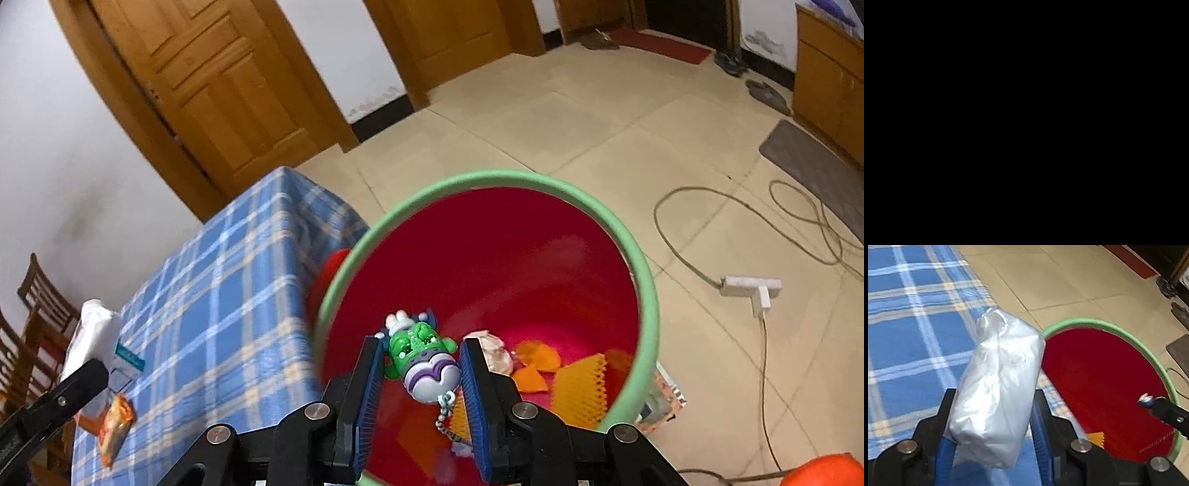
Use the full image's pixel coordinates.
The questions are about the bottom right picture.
1.7 cm wide hole, the white plastic packet located at (x=999, y=389) pass or not
no
Which one is closer up, the white plastic packet located at (x=999, y=389) or the bin located at (x=1104, y=385)?
the white plastic packet
